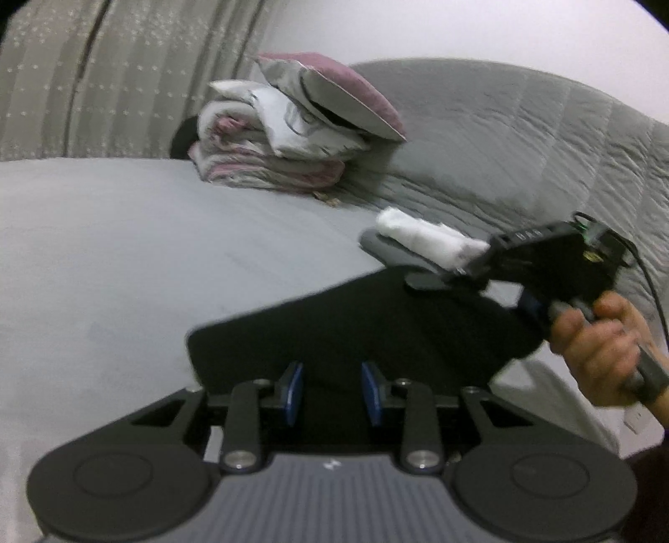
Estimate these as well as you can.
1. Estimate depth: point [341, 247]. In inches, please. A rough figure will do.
21
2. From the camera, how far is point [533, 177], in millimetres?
609
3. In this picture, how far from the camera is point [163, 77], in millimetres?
1557
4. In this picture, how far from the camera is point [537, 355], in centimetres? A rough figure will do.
34
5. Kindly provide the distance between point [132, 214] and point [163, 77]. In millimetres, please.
1980
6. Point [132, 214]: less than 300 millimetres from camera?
no
